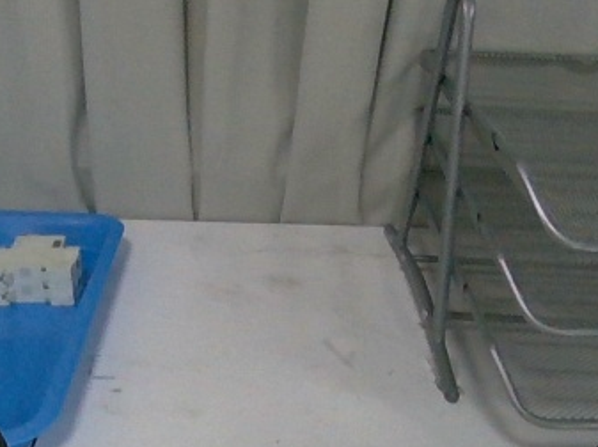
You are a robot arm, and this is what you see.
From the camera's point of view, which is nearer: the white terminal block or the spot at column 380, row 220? the white terminal block
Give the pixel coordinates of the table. column 259, row 440
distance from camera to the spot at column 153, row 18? 644mm
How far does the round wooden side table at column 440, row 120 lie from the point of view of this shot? no round wooden side table in view
